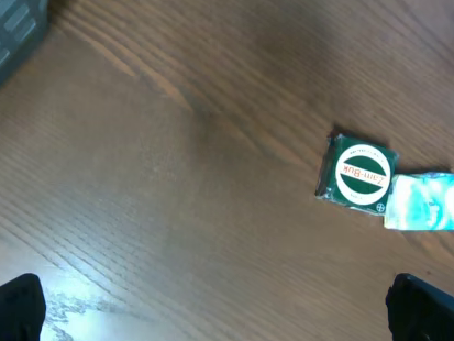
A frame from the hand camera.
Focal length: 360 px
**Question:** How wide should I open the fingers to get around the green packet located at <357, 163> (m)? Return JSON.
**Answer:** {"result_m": 0.063}

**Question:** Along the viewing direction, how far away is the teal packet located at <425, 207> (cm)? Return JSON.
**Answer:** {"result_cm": 33.2}

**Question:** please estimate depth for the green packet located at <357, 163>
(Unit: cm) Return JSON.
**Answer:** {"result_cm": 33.1}

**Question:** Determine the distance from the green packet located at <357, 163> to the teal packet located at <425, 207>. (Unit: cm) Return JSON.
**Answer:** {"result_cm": 7.7}

